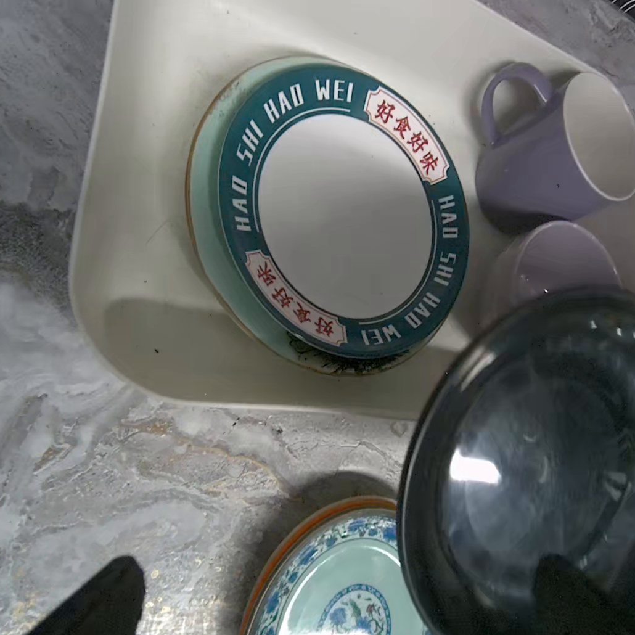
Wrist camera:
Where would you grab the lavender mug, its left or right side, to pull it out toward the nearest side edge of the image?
right
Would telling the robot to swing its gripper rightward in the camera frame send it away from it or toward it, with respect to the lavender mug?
toward it
